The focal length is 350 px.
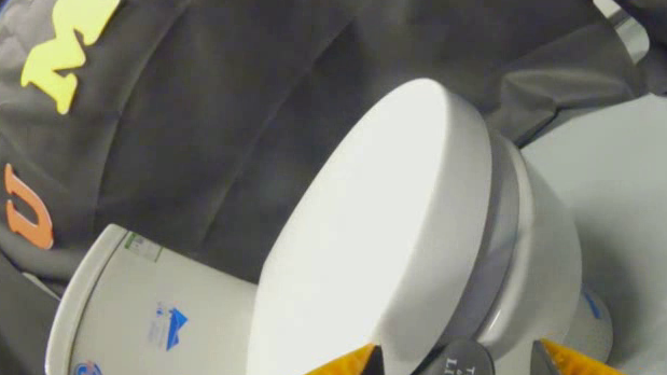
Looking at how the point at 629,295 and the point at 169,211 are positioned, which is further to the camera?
the point at 169,211

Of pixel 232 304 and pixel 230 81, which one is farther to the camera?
pixel 230 81

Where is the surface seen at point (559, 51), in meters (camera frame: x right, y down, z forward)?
(0.521, -0.413, 0.668)

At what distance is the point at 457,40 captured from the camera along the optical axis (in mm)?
799

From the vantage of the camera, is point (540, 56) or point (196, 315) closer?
point (196, 315)

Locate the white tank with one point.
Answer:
(142, 330)

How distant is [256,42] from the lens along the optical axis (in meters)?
0.814

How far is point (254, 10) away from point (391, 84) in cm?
45.4

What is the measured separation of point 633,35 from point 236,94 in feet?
3.849

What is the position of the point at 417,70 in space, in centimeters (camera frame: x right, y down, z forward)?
(20.4, -36.4, 87.1)

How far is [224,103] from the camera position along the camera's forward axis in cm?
88.4

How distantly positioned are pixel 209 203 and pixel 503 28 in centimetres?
98.2

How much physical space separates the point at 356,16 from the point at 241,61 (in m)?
0.317

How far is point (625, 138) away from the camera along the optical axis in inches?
21.58

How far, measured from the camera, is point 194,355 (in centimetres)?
42.4

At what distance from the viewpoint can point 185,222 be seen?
104.0 centimetres

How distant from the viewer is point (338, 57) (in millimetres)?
857

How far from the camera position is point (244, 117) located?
35.89 inches
